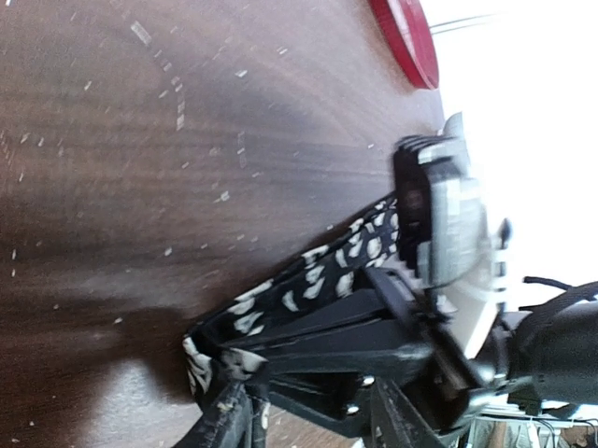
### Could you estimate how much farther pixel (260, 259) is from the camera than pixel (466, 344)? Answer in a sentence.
With pixel (466, 344) set to zero depth, pixel (260, 259) sits at 4.3 cm.

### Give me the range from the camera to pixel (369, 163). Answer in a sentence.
The camera's distance to pixel (369, 163) comes out to 27.9 cm.

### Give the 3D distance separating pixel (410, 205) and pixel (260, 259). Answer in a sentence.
A string stretched from pixel (410, 205) to pixel (260, 259) would measure 8.4 cm.

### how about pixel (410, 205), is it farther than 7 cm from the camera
Yes

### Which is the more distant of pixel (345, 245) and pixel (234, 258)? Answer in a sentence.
Ranking pixel (345, 245) and pixel (234, 258) by depth, the farther comes out as pixel (345, 245).

